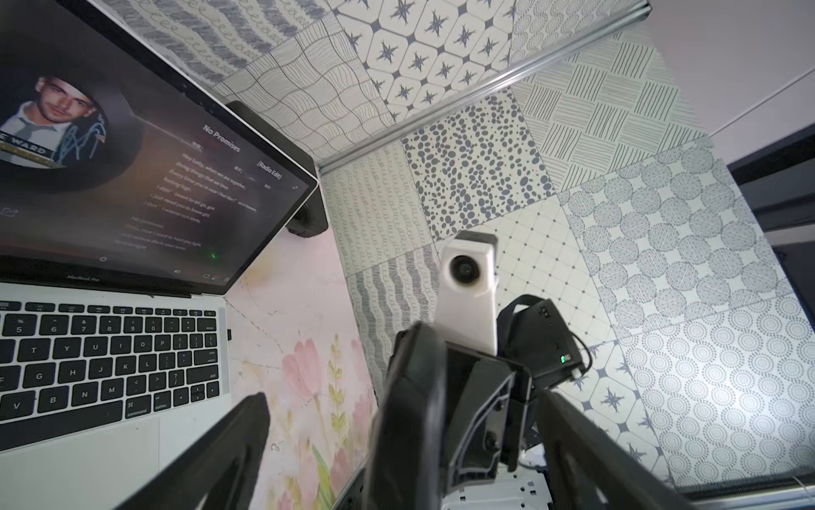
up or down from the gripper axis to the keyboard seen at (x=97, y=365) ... down
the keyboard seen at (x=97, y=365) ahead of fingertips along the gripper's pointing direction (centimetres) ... 12.5
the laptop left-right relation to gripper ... left
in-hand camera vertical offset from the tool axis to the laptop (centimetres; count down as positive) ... -1.4
